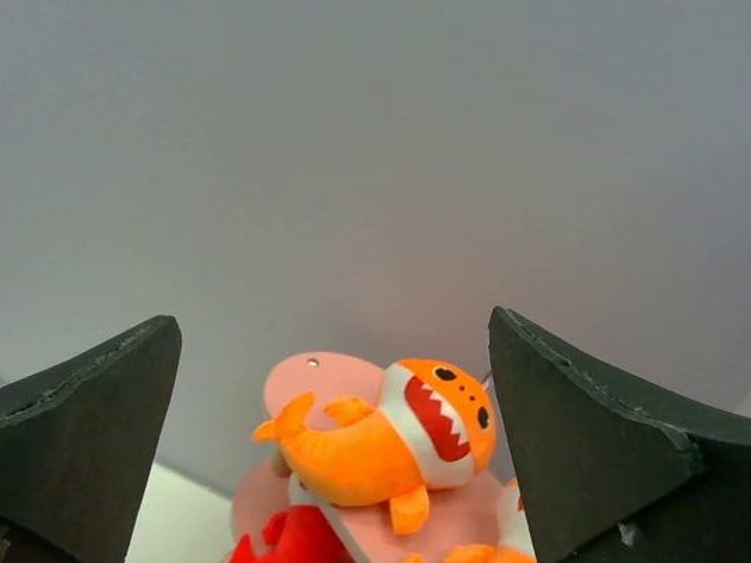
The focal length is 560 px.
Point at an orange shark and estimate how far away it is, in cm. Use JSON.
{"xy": [425, 439], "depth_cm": 45.3}
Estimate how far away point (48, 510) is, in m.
0.09
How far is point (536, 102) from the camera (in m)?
0.54
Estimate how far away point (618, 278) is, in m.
0.58
